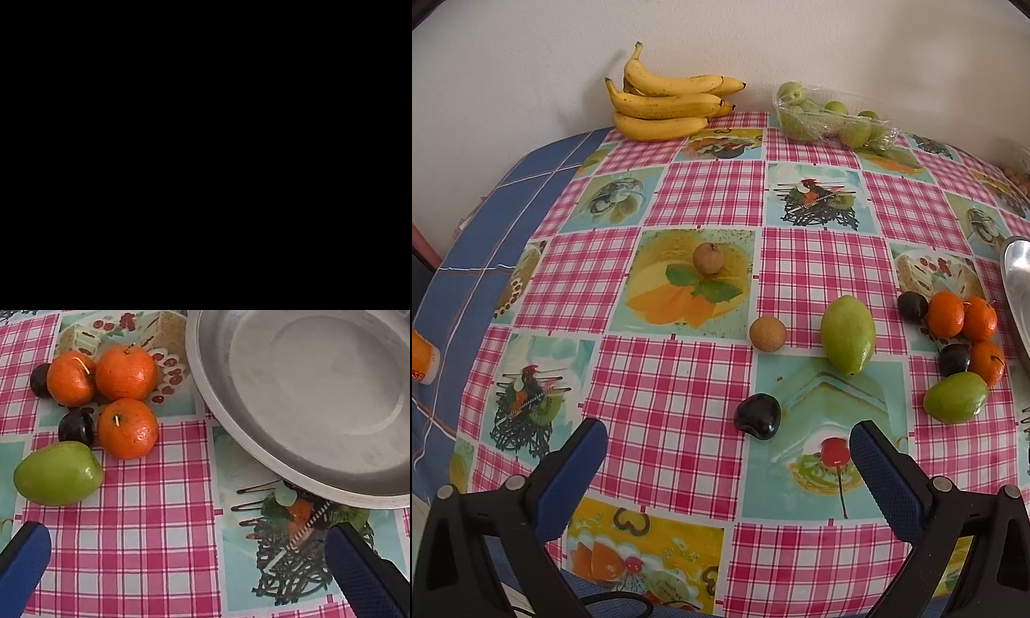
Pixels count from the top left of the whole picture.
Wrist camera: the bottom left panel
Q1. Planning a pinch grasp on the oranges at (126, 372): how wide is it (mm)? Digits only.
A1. 39

